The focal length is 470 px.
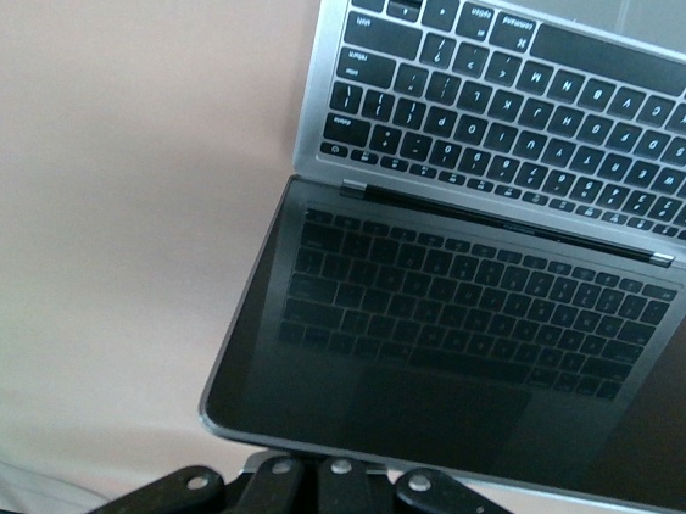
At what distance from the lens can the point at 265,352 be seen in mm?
178

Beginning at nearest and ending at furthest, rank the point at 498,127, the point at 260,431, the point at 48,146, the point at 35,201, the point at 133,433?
1. the point at 260,431
2. the point at 498,127
3. the point at 48,146
4. the point at 35,201
5. the point at 133,433

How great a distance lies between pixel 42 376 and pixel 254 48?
1.132 feet

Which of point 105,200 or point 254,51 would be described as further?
point 105,200

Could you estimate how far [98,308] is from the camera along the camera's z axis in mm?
372

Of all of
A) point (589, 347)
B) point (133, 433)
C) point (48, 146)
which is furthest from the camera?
point (133, 433)

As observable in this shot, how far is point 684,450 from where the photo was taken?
187 millimetres

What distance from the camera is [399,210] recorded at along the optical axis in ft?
0.97

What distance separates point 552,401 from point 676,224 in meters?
0.20

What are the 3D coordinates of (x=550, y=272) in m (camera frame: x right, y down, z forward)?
(0.124, 0.009, 0.279)

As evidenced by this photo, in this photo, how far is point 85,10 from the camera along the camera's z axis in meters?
0.26

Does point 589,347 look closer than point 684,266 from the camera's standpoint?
Yes

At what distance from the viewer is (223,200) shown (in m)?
0.32

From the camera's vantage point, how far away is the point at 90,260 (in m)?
0.35

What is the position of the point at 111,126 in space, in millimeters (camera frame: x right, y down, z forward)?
(-143, -81, 292)

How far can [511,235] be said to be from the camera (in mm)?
303

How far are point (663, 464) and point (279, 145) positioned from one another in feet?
0.82

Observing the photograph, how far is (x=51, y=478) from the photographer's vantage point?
0.50 meters

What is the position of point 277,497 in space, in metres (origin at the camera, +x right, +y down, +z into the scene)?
(-0.014, 0.053, 0.104)

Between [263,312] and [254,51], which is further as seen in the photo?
[254,51]

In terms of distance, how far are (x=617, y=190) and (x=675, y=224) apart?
5.3cm

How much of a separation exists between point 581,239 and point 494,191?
0.244 feet

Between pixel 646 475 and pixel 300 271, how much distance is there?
0.527ft
